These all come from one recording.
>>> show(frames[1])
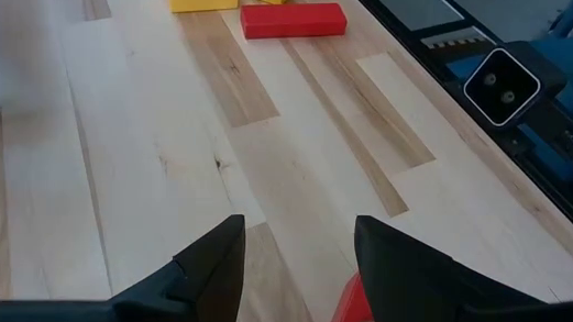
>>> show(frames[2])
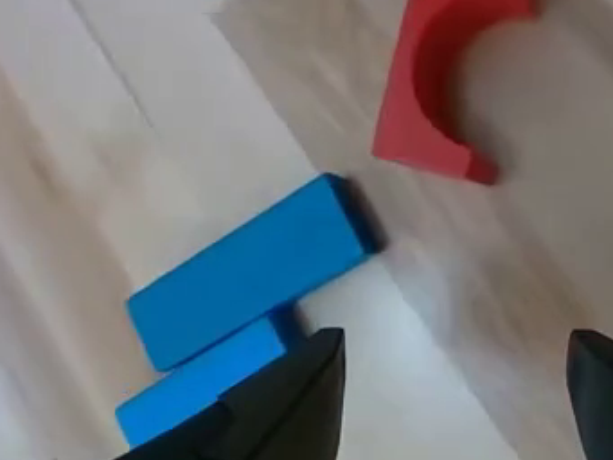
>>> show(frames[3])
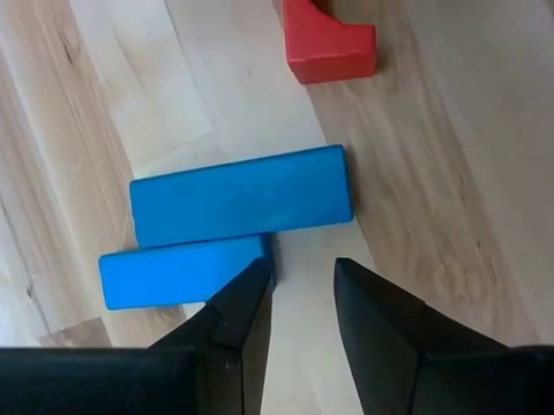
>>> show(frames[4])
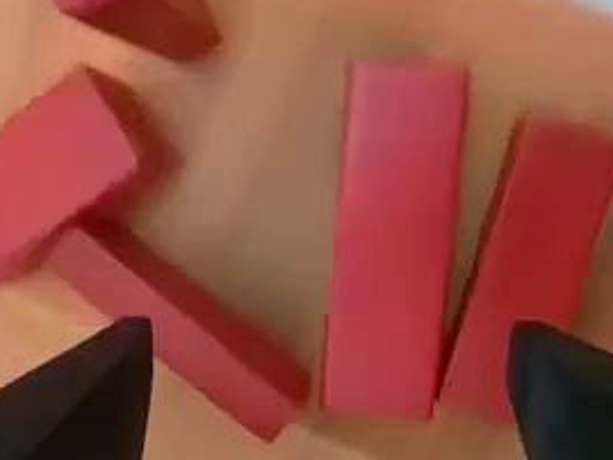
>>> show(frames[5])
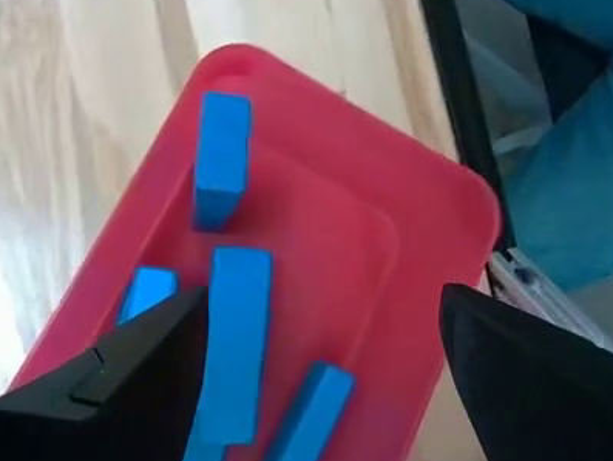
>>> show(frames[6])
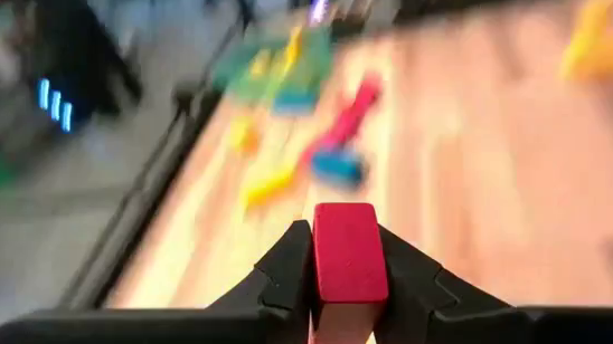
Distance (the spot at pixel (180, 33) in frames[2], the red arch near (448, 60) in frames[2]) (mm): 102
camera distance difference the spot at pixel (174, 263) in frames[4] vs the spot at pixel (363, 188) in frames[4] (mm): 29
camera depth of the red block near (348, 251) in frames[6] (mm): 79
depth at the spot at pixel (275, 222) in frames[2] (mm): 191
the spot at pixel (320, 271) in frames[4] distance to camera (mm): 206
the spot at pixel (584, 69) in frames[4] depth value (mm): 193
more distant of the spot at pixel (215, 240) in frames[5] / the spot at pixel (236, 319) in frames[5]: spot at pixel (215, 240) in frames[5]
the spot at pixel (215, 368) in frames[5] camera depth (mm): 186
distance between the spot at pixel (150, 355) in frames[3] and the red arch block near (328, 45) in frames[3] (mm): 112
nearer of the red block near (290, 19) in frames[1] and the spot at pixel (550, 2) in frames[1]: red block near (290, 19) in frames[1]
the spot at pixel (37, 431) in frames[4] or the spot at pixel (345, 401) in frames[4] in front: spot at pixel (37, 431) in frames[4]
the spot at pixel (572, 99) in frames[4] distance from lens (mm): 194
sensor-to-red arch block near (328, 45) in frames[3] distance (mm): 121
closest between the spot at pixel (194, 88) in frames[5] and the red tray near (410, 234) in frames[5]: spot at pixel (194, 88) in frames[5]
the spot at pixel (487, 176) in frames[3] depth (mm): 141
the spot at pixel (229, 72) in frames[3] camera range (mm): 160
